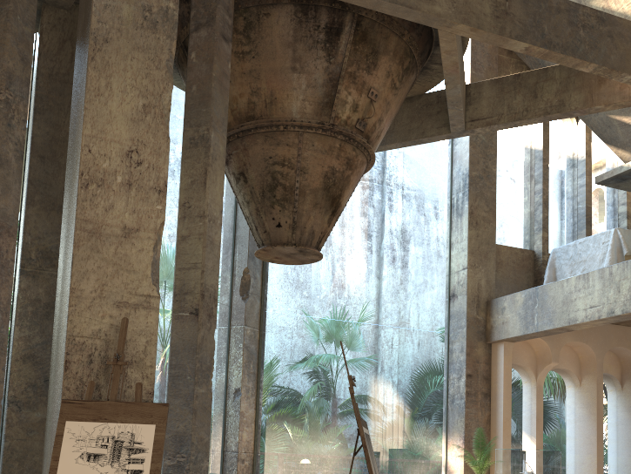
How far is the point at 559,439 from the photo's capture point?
52861mm

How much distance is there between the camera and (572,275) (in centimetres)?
1217

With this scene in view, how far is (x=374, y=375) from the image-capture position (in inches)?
2126

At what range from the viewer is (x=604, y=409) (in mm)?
55320

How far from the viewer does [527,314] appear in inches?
471

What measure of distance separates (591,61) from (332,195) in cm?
317

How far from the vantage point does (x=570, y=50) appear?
8898mm

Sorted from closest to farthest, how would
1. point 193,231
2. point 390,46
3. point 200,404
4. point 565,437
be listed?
point 200,404, point 193,231, point 390,46, point 565,437

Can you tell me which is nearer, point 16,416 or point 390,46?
point 16,416

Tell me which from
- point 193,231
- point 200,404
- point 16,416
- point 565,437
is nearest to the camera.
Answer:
point 200,404

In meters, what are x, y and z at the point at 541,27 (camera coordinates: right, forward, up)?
(2.41, 8.80, 2.19)

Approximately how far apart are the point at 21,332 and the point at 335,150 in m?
4.07

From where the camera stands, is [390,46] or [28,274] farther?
[390,46]

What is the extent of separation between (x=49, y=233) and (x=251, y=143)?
2.50 m

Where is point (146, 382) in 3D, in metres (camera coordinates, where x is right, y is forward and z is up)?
(-1.18, 5.22, -1.00)

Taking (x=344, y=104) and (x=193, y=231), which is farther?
(x=344, y=104)

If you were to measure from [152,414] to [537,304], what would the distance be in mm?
8393

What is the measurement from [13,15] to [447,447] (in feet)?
30.0

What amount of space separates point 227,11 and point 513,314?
22.2 feet

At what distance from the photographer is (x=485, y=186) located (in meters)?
13.5

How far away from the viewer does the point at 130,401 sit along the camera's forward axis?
5137 mm

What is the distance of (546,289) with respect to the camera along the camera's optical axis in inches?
460

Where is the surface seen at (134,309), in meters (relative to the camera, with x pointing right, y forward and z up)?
(-1.27, 5.32, -0.50)
